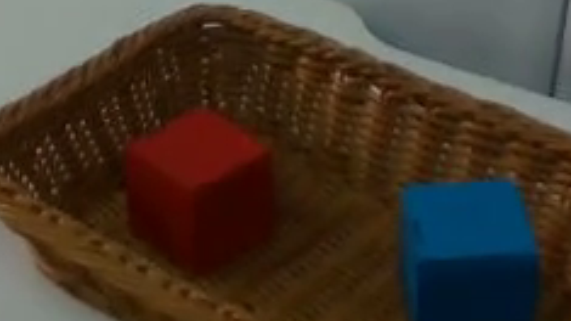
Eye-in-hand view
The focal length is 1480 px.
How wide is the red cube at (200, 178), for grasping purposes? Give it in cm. 6.7cm
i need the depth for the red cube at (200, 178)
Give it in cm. 65.2cm
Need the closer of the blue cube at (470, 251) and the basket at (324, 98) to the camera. The blue cube
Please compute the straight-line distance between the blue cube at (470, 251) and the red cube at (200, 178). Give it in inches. 4.9in
